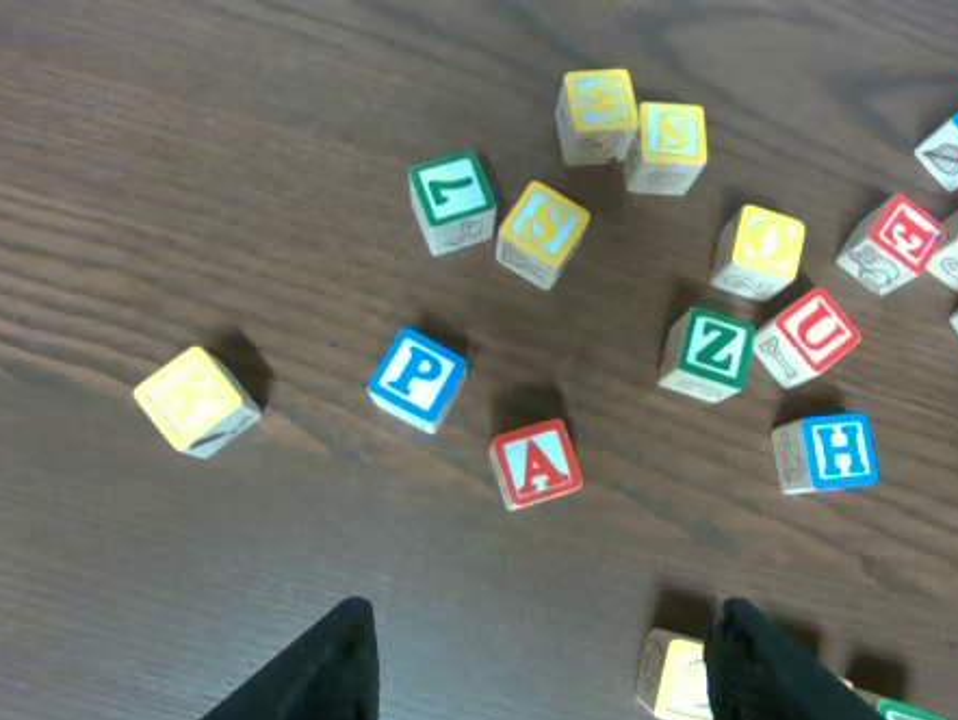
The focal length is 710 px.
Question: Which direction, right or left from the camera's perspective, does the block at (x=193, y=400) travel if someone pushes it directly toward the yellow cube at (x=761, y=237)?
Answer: right

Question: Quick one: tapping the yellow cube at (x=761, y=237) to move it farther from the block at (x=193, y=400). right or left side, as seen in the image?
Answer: left

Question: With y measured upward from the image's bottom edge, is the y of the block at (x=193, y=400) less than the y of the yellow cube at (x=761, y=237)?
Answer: yes

